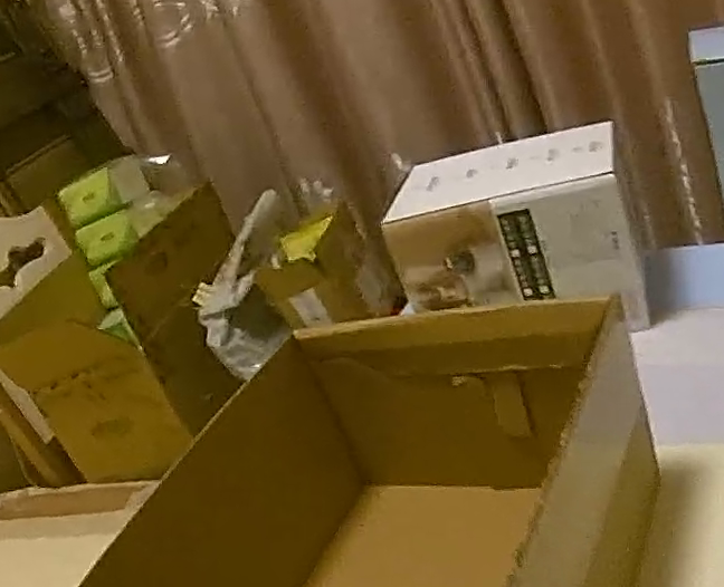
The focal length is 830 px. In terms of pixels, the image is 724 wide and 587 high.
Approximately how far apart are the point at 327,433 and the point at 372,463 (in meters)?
0.040

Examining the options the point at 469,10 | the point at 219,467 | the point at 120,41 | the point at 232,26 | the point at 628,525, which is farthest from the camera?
the point at 120,41

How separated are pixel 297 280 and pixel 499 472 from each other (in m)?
0.734

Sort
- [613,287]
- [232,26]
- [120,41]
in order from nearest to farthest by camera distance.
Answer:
[613,287], [232,26], [120,41]

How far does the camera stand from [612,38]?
144.3 centimetres

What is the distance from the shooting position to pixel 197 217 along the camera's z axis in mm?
1410

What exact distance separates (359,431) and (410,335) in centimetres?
9.6

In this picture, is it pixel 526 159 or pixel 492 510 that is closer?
pixel 492 510

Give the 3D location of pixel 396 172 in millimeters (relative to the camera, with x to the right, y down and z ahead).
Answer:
(67, -255, 1738)

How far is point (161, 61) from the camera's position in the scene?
183.3 centimetres

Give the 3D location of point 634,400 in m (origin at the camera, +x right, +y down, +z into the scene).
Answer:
(0.141, 0.053, 0.417)

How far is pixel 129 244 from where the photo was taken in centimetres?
147.7

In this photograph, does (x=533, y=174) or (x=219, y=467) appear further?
(x=533, y=174)

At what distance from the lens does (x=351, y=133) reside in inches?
69.40

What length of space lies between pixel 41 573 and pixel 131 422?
27.9 centimetres

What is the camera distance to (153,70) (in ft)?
6.151

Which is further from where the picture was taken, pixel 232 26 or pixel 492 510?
pixel 232 26

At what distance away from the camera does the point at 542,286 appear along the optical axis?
620 millimetres

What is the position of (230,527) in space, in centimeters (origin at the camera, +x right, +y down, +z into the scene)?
(-7.5, 12.8, 45.0)

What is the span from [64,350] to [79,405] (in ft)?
0.336

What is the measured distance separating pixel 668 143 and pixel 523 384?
3.828 ft

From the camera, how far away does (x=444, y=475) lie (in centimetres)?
52.9

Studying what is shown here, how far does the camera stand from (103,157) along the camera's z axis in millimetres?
1973
